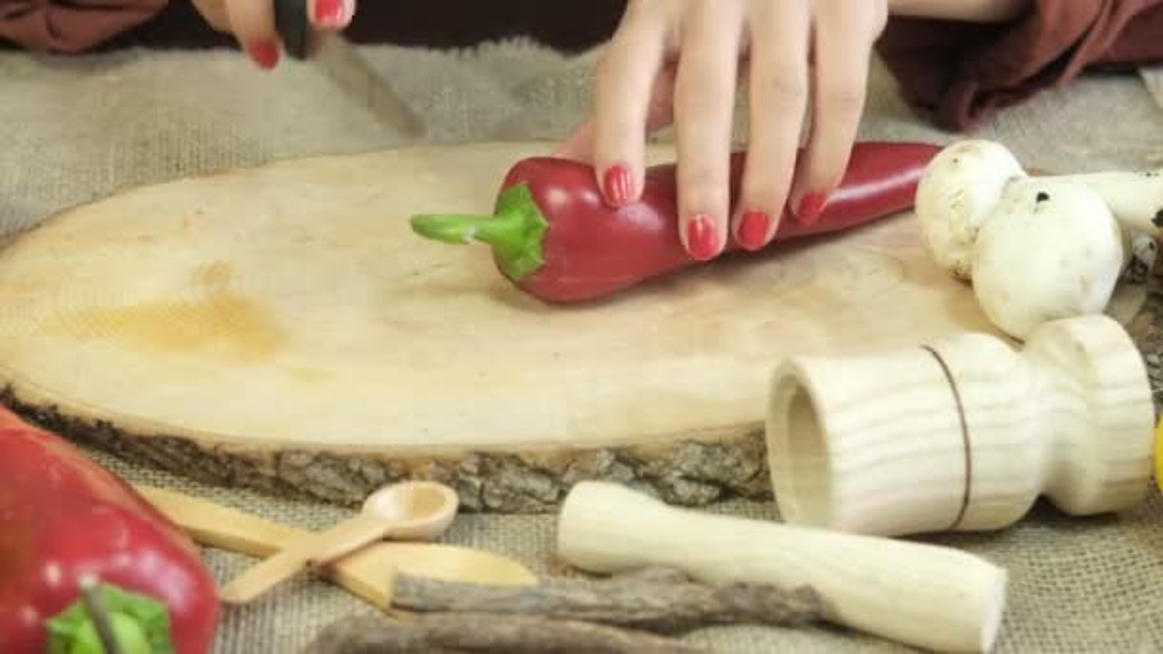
| point <620, 559> z-depth | 29 inches |
| estimated depth of the red chili pepper at <645, 230> | 34 inches |
| the wooden spoon at <347, 570>-the white mushroom at <986, 184> closer to camera | the wooden spoon |
| the mushroom cap at <1047, 255> range from camera | 33 inches |
| sensor-to-point <785, 56> distance | 34 inches |
| depth to point <404, 119> | 43 inches |
| camera depth of point <494, 496> | 31 inches |
| the mushroom cap at <1047, 255>–the wooden spoon at <347, 570> distance | 10 inches |
